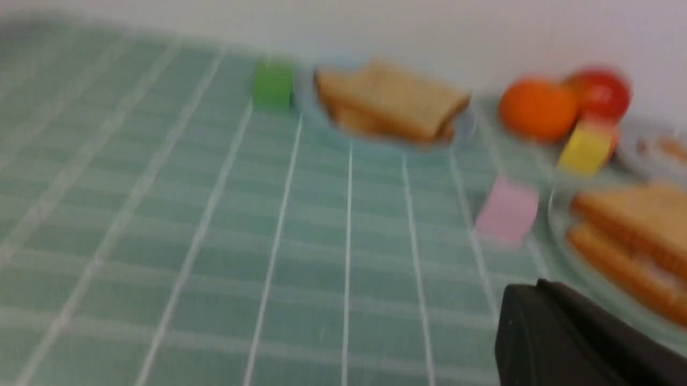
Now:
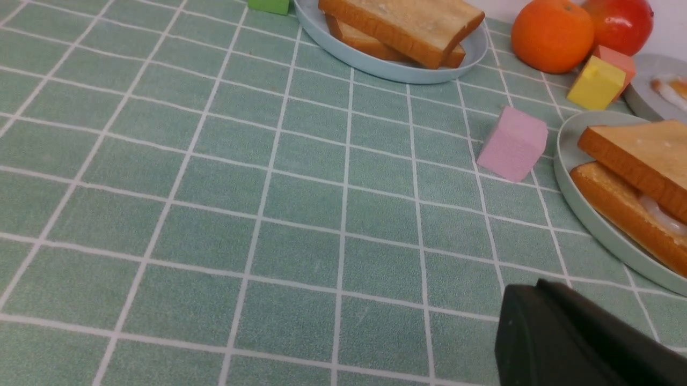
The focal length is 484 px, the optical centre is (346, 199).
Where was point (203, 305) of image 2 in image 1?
[213, 373]
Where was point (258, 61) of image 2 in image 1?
[264, 149]
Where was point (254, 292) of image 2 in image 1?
[263, 358]
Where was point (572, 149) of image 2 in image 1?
[564, 214]
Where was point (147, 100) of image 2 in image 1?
[163, 188]
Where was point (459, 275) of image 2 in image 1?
[461, 336]
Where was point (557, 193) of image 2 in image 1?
[553, 253]
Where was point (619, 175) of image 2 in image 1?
[611, 233]
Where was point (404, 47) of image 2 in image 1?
[397, 129]
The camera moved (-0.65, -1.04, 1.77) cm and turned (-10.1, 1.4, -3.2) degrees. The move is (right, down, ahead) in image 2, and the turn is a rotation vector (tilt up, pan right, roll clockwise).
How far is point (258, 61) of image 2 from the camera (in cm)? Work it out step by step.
Match in image 1: (264, 149)
Lens distortion: small
Corrected for the turn = (264, 149) rotated by (10.1, -1.4, 3.2) degrees = (254, 55)
Parallax in y = 55 - 61 = -6 px, too small to triangulate
Depth by eye ≈ 36.0 cm
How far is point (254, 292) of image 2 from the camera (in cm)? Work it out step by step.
Match in image 1: (263, 358)
Lens distortion: small
Corrected for the turn = (263, 358) rotated by (10.1, -1.4, 3.2) degrees = (248, 263)
Parallax in y = 263 - 292 = -29 px
Pixels from centre = 263 - 199 = 64 px
Depth = (focal length × move down - pixels from centre × move ahead) / parallax = (484 × (-1.04) - 64 × 1.77) / (-29) = (-503.36 - 113.28) / (-29) = -616.64 / (-29) = 21.3 cm
